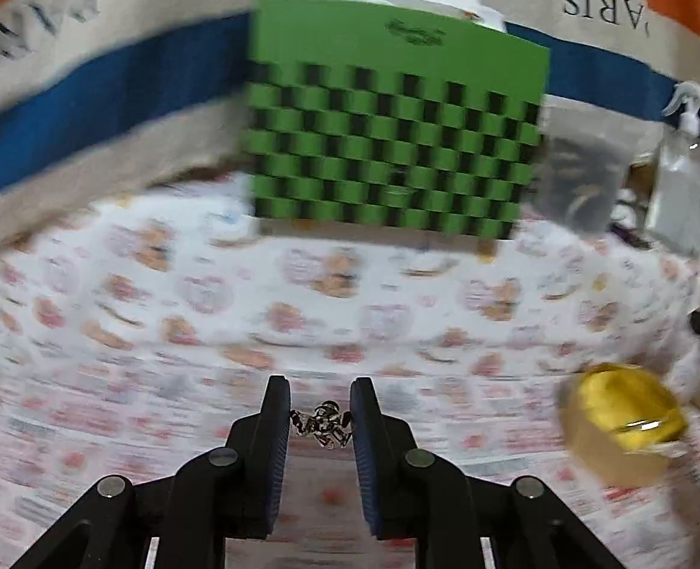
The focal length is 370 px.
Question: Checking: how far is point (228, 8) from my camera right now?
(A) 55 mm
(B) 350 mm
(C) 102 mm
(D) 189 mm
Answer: D

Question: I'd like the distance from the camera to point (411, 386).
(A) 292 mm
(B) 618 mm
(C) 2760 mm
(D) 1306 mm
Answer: A

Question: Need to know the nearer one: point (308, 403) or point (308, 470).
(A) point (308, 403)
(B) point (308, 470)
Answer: B

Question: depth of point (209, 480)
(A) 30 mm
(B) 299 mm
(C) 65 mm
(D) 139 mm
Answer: C

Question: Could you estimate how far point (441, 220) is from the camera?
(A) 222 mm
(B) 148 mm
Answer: A

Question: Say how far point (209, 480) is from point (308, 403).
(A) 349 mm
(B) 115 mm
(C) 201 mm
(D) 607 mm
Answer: C

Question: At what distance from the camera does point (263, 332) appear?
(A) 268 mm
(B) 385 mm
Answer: A

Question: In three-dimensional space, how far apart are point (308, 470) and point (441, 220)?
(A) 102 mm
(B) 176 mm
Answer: B

